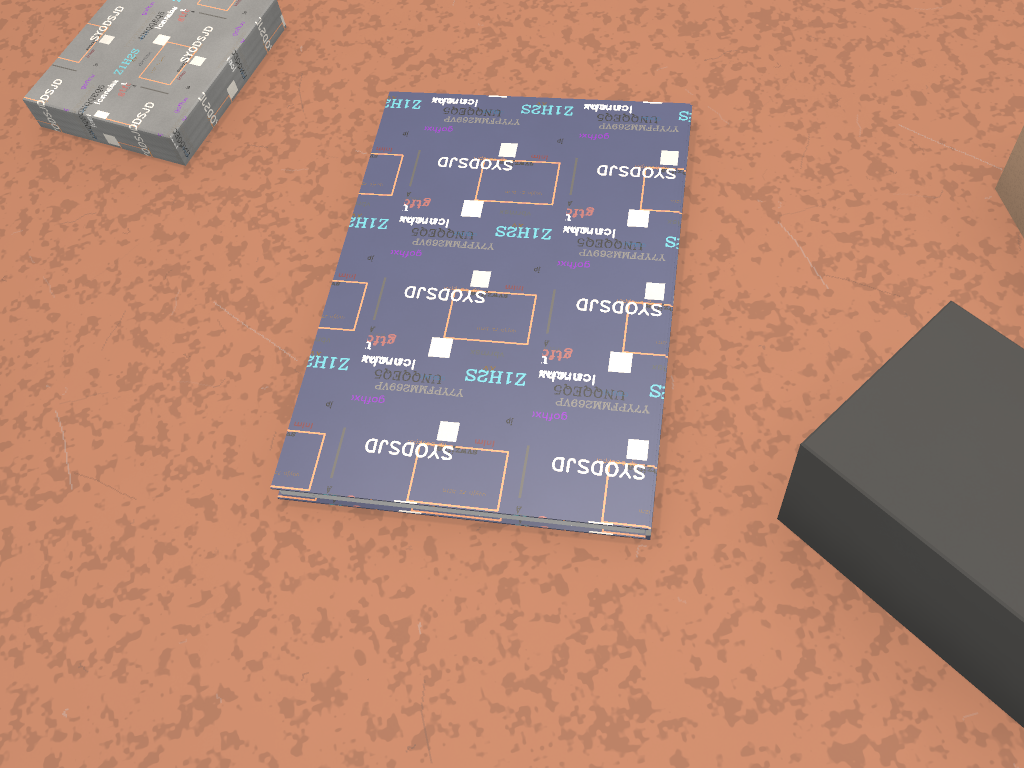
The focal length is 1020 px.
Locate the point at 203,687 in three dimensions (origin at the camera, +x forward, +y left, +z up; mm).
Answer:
(395, 119, -117)

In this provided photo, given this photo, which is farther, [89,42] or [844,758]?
[89,42]

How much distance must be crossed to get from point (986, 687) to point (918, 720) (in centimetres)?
2.6

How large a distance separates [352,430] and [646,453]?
124 millimetres

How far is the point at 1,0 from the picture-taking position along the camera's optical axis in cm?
62.6

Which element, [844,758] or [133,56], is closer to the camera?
[844,758]

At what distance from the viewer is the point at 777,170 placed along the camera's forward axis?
497 mm

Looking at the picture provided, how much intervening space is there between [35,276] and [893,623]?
0.425 meters

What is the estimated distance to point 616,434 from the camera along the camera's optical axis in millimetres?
420

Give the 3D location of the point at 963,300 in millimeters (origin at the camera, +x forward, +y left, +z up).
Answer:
(449, -198, 37)

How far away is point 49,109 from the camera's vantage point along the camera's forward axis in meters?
0.544

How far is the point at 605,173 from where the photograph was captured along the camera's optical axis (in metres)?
0.492

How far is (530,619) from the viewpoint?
0.395 metres

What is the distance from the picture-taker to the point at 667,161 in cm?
49.2

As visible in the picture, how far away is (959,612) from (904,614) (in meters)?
0.034

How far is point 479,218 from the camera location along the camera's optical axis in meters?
0.486

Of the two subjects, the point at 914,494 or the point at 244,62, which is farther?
the point at 244,62
